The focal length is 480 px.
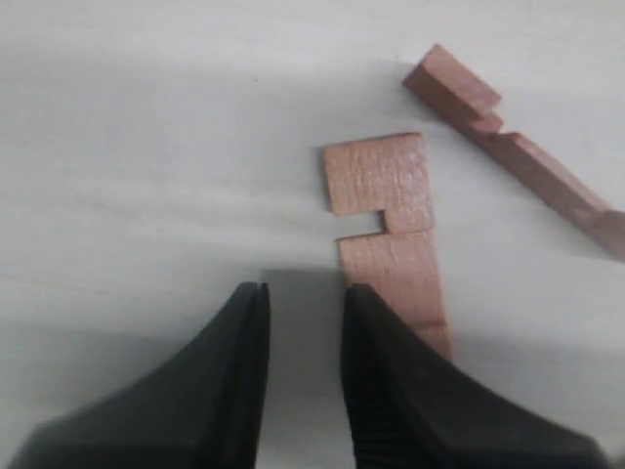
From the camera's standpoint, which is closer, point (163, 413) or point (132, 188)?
point (163, 413)

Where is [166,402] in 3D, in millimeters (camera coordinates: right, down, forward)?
(-19, 25, 65)

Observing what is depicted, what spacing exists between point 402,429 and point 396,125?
8.1 cm

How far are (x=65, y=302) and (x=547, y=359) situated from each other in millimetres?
132

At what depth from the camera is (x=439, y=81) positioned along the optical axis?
3.87 inches

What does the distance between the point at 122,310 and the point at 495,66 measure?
0.387 feet

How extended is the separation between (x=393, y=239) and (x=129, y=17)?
0.294 ft

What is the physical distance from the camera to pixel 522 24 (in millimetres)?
120

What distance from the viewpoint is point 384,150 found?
4.84 inches

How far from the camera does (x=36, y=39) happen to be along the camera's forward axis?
128 mm

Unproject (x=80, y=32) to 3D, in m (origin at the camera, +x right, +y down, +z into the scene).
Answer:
(-0.060, -0.047, 0.127)

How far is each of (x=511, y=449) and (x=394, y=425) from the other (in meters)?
0.017

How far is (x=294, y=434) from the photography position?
136 millimetres

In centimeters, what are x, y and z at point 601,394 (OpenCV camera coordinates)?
(7.7, 4.8, 12.9)

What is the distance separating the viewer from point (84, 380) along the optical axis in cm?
13.8

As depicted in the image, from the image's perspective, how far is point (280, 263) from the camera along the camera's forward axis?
5.11 inches

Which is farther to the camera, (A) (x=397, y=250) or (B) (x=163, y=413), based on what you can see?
(A) (x=397, y=250)

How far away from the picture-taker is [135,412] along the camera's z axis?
6.1cm

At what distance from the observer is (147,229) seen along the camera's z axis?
131mm

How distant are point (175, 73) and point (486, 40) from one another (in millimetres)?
79
